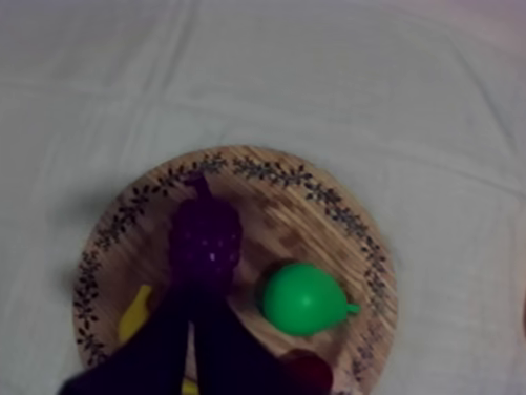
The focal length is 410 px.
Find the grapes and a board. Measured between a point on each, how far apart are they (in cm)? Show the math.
Grapes: pixel (205, 235), depth ≈ 33.6 cm
Board: pixel (337, 214), depth ≈ 37.5 cm
Offset across the image ≈ 12.6 cm
Depth offset = 37.5 - 33.6 = 3.9 cm
Total distance = √(offset across the image² + depth offset²) = √(12.6² + 3.9²) = 13.2 cm
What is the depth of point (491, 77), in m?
0.411
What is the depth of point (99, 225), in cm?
38.3
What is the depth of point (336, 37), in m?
0.427
